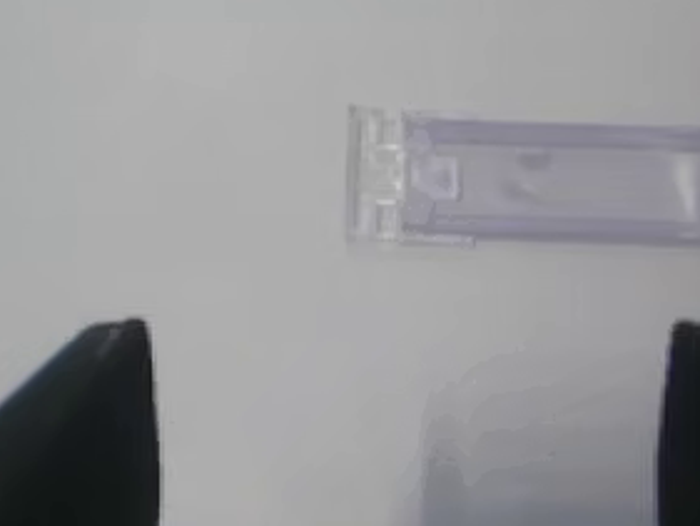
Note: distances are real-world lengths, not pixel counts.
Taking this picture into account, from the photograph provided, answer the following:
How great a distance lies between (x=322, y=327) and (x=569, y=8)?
118 millimetres

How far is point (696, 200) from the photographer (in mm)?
337

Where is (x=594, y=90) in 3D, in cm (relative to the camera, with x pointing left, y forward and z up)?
(-7.0, 34.7, 4.9)

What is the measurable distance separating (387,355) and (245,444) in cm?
4.3

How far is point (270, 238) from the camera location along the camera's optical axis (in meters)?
0.34

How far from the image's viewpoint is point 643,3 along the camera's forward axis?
353 mm

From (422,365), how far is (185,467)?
0.218ft

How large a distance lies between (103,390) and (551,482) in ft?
0.78

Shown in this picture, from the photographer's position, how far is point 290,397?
331 millimetres

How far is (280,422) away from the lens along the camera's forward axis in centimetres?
33.0

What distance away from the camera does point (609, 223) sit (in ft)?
1.11

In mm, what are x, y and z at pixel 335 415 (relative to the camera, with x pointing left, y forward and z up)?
(4, 330, -39)

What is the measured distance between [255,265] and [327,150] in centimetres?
3.8

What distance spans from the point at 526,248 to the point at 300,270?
63 mm

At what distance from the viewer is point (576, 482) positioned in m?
0.32

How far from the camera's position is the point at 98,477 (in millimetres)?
103

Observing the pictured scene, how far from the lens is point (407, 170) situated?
0.34 metres

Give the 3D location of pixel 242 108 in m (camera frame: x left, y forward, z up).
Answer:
(0.031, 0.349, 0.044)
